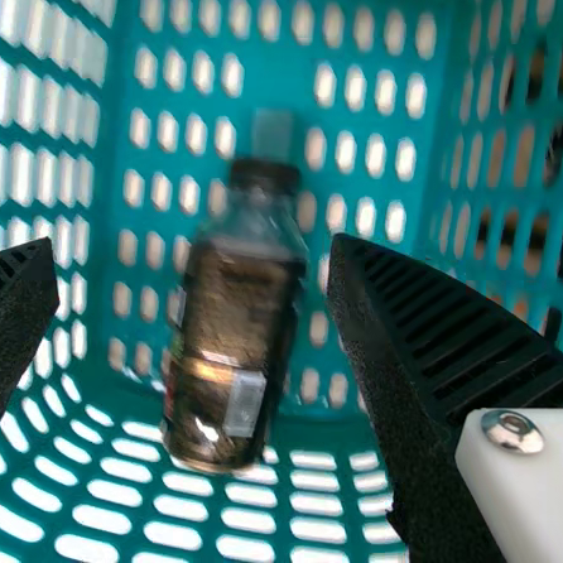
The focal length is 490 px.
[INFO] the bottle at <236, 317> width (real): 5.9 cm
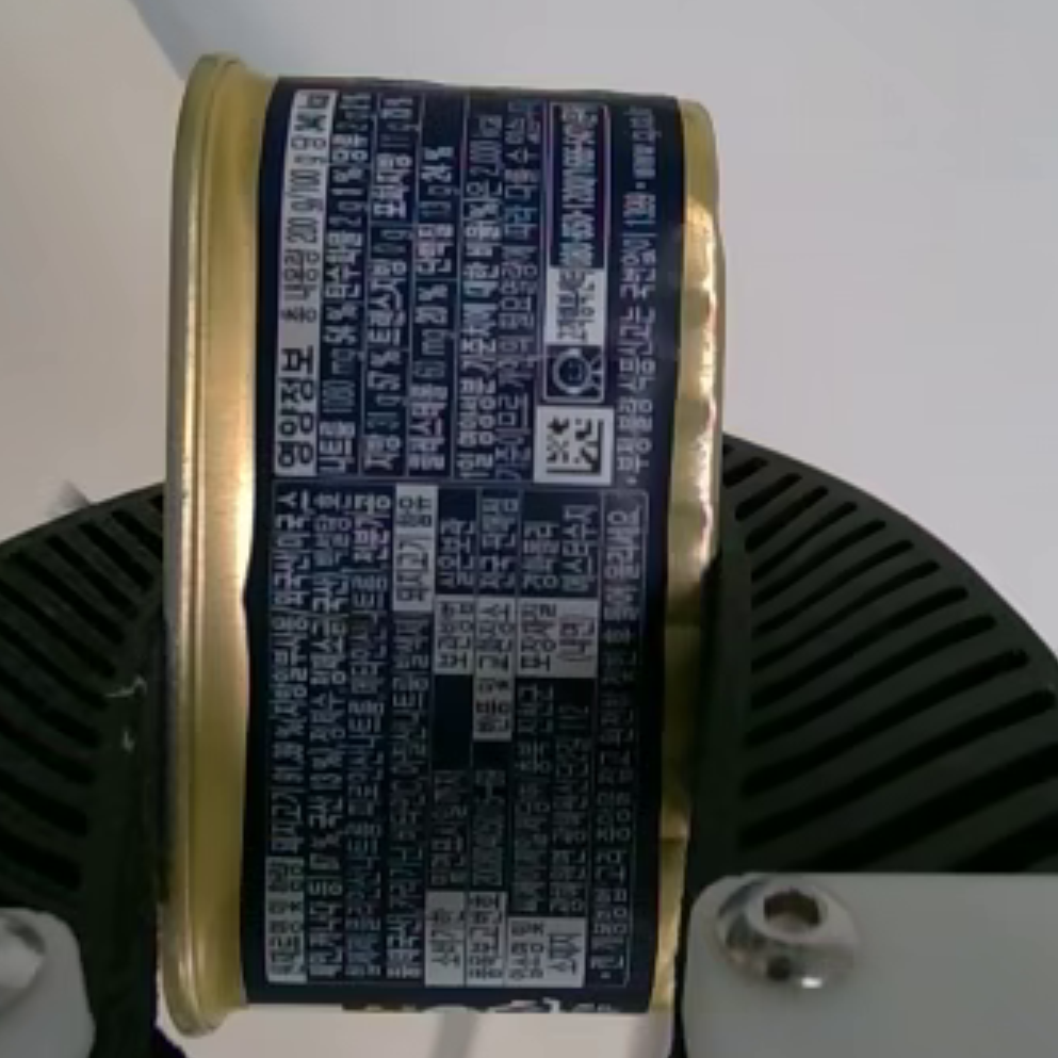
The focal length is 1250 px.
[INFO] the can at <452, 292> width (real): 4.6 cm
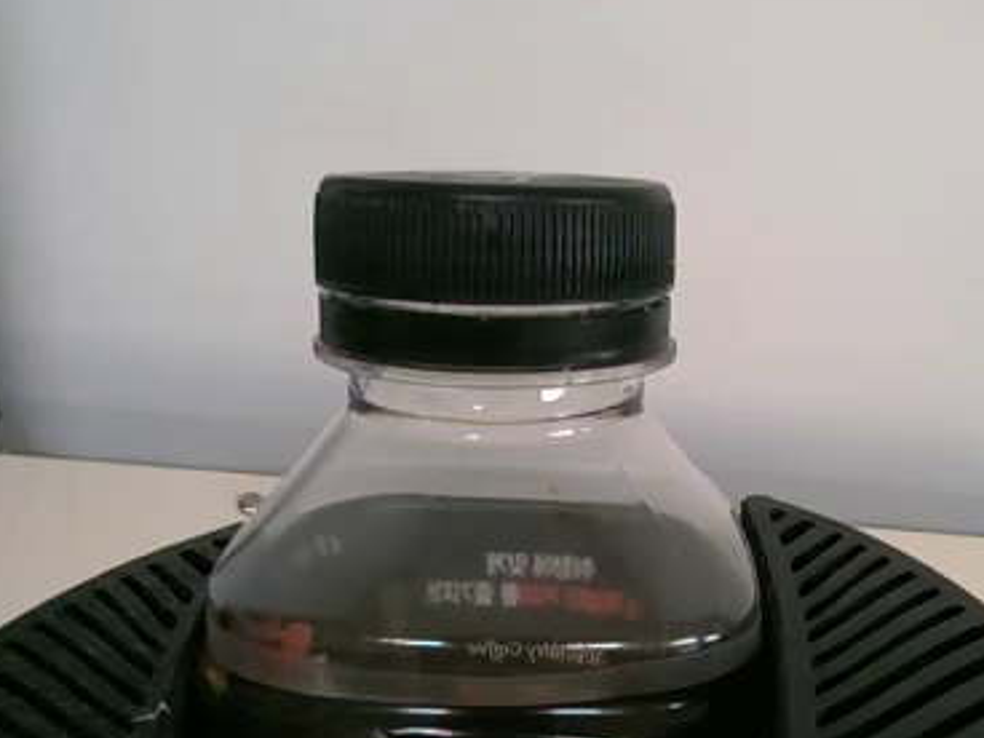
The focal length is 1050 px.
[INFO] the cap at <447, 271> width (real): 1.7 cm
